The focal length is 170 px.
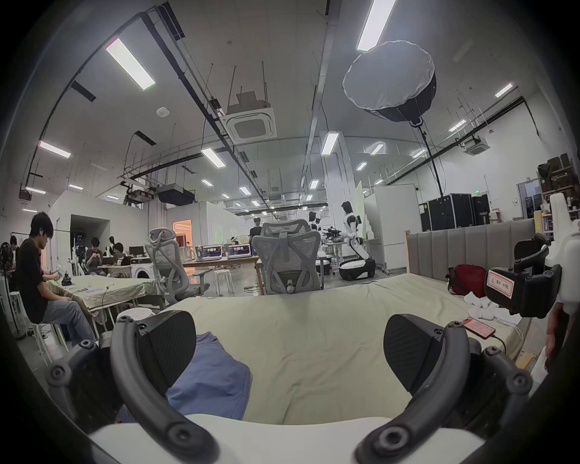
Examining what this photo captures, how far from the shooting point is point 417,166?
613.9cm

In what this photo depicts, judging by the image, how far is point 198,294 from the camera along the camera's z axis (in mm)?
1701

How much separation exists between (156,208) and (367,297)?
27.257ft

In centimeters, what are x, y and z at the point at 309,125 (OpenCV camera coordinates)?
(70.1, -396.9, 556.8)

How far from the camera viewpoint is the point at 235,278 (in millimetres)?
4725

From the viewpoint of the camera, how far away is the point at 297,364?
46.0 cm

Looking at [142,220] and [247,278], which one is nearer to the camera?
[247,278]

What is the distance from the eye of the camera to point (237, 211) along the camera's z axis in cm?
858.3

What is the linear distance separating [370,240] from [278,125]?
4.994m

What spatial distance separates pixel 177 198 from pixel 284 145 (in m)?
4.984

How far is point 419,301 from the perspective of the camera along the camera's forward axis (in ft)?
2.321

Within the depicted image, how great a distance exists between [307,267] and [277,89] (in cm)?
504.2

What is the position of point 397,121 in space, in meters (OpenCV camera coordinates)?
(0.892, -0.925, 1.055)

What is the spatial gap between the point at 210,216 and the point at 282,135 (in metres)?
4.573

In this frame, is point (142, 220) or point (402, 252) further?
point (142, 220)

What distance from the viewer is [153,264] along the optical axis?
1.513 m

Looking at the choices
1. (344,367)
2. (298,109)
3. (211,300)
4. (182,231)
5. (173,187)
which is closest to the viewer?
(344,367)

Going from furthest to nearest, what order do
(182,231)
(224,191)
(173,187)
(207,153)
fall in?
1. (224,191)
2. (182,231)
3. (173,187)
4. (207,153)

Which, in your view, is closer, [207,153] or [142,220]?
[207,153]

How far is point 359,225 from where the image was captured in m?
3.314

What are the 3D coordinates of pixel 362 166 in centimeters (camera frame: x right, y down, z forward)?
(324.5, -297.0, 699.5)

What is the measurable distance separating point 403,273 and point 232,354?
332.5 cm

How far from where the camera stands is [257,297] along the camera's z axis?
127.6 centimetres
